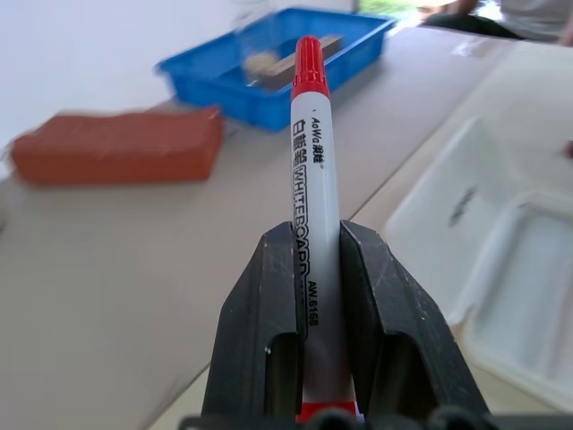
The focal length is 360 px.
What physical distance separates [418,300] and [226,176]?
0.368 meters

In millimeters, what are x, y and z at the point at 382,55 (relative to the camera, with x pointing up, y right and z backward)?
(296, 179, -646)

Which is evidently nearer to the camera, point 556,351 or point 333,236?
point 333,236

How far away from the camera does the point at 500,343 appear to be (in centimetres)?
24.0

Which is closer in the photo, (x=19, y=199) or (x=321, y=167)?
(x=321, y=167)

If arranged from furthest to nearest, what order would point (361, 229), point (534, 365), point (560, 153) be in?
point (560, 153) > point (534, 365) > point (361, 229)

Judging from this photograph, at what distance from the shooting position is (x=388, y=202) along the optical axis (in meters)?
0.356

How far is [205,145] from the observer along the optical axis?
39.6cm

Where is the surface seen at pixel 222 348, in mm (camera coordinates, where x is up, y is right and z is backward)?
(-23, -11, -61)

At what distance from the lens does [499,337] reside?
0.243 metres

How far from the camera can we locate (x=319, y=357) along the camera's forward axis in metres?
0.077

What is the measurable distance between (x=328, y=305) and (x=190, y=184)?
353 millimetres

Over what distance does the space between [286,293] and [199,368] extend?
0.220 meters

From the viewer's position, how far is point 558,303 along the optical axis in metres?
0.260

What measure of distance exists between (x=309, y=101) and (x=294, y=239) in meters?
0.049

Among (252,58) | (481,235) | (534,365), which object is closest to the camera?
(534,365)

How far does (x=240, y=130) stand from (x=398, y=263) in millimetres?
435

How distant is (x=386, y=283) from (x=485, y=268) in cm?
25.5

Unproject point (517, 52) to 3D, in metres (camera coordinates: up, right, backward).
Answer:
(0.299, 0.421, -0.633)

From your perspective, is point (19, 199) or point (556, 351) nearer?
point (556, 351)

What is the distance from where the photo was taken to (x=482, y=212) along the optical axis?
30.7cm

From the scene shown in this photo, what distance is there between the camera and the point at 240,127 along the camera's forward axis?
19.11 inches

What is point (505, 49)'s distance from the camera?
643 millimetres
